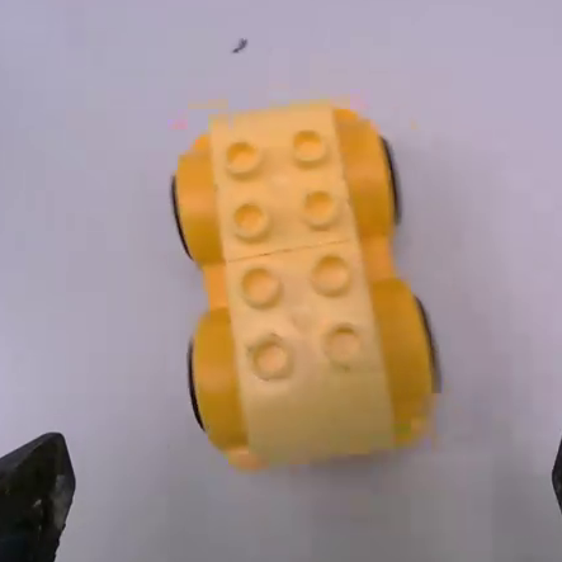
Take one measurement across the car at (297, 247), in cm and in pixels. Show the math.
Real size ~ 8.6 cm
Opposite edges: (280, 108), (324, 458)
Apparent size = sqrt((324 - 280)**2 + (458 - 108)**2) = 353 px
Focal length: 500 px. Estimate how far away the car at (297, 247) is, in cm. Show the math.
Distance = focal length * real size / apparent size = 500 * 8.6 / 353 = 12.2 cm
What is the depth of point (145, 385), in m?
0.148
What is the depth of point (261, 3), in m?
0.180
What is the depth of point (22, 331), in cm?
15.5
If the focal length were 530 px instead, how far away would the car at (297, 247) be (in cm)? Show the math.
Distance = focal length * real size / apparent size = 530 * 8.6 / 353 = 12.9 cm
